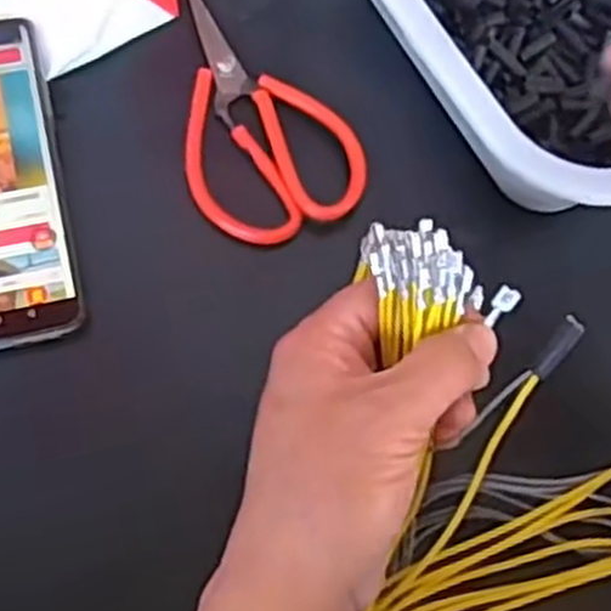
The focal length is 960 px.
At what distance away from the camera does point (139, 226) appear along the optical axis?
46.1cm

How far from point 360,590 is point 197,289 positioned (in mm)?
172

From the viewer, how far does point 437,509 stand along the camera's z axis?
0.403m

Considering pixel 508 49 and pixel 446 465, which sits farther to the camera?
pixel 508 49

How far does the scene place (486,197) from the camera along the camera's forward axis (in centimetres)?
48.9

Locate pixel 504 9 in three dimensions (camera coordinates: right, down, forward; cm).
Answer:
(10.9, -16.2, 51.1)

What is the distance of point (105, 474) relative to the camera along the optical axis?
0.443 m

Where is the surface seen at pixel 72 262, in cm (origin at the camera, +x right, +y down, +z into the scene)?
(-10.9, -2.0, 44.6)

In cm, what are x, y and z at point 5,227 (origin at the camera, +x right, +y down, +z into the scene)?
(-14.0, -3.6, 44.2)

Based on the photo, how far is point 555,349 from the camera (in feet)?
1.173

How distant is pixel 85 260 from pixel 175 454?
10.0 centimetres

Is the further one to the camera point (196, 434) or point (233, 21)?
point (233, 21)

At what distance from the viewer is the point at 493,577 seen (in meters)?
0.408

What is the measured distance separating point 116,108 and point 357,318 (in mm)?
194

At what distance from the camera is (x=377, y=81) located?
496 mm

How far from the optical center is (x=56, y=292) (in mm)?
437

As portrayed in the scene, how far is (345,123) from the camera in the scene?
19.20 inches

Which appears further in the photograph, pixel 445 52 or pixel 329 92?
pixel 329 92

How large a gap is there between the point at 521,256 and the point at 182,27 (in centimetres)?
21.8

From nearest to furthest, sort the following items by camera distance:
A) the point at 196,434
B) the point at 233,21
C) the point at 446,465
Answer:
the point at 446,465
the point at 196,434
the point at 233,21

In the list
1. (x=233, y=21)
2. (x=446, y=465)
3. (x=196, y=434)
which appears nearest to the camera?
(x=446, y=465)

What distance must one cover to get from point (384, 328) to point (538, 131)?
181 millimetres

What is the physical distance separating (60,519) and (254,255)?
0.489 feet
